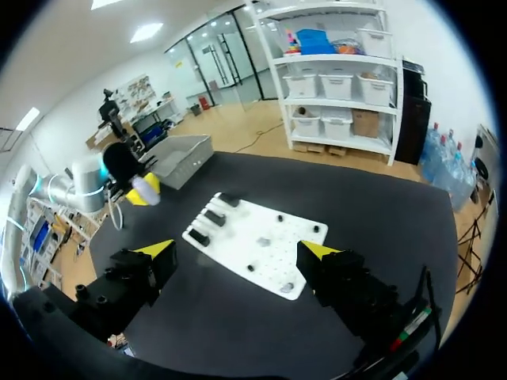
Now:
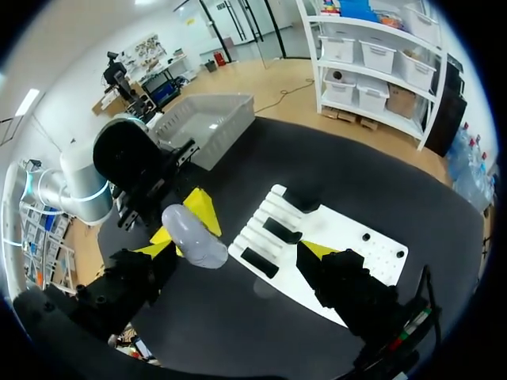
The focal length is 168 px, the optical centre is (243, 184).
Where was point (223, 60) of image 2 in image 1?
[207, 104]
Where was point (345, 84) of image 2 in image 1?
[311, 118]
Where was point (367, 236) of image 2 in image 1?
[279, 217]
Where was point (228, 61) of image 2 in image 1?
[212, 105]
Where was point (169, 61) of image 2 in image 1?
[158, 103]
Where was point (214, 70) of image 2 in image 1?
[199, 114]
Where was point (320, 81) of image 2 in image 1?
[288, 119]
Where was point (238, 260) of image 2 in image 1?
[188, 241]
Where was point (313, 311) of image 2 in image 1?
[239, 276]
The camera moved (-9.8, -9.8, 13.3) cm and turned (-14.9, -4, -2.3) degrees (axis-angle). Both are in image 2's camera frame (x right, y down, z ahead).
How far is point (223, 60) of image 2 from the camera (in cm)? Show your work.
Match in image 1: (207, 104)
Lens distortion: too large to triangulate
Depth ≈ 342.5 cm
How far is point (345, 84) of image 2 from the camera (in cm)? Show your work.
Match in image 1: (311, 118)
Lens distortion: too large to triangulate
Depth ≈ 102.4 cm
